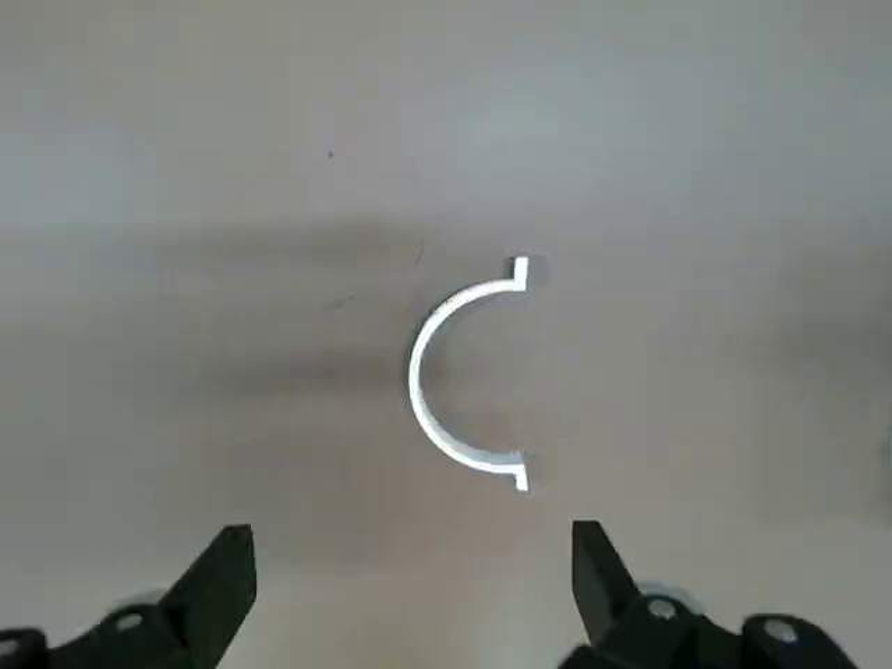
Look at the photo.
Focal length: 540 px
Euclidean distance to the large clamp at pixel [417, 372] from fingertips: 11.1 inches
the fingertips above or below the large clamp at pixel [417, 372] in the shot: below
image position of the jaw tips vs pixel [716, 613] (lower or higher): higher
